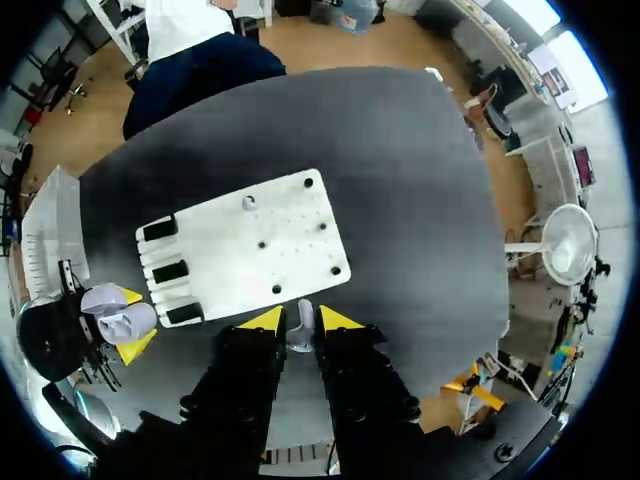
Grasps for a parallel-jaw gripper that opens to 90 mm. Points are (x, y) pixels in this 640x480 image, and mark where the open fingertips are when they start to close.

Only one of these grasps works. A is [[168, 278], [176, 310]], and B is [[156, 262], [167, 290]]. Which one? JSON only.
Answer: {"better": "B", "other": "finger_hits_object"}

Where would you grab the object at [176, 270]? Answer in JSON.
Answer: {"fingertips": [[171, 256], [180, 285]]}

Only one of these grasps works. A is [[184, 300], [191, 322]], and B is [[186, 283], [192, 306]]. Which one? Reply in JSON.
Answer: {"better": "A", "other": "finger_hits_object"}

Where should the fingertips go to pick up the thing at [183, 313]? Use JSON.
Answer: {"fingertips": [[183, 297], [192, 325]]}

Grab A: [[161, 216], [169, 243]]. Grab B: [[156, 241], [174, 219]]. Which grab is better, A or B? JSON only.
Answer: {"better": "A", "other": "too_narrow"}

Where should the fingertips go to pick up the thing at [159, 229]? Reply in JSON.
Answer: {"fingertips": [[164, 215], [169, 244]]}

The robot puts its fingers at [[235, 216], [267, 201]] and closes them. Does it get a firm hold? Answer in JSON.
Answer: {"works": true}

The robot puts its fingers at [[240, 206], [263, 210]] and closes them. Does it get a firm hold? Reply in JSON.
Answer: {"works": true}

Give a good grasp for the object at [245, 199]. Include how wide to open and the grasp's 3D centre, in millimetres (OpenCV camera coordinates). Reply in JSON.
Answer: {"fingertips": [[239, 214], [261, 200]], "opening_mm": 33, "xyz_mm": [-74, -33, 263]}

